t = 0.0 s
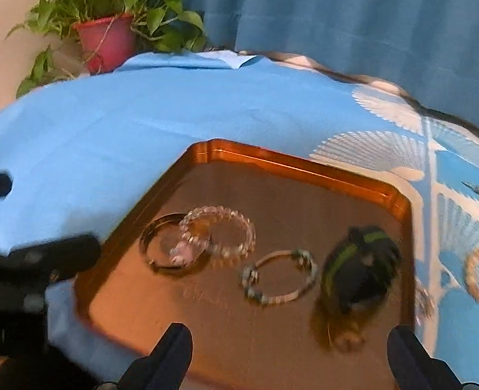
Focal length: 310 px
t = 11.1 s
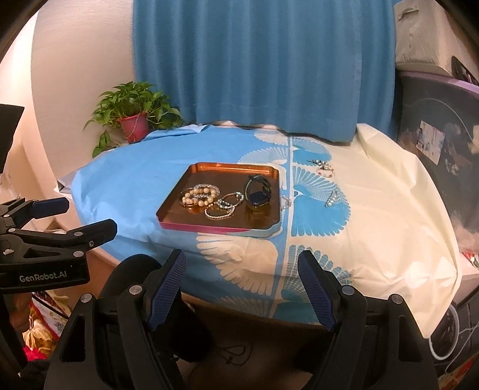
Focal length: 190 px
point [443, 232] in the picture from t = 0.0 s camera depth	0.28 m.
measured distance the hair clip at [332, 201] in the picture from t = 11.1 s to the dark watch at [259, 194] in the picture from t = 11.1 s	0.18 m.
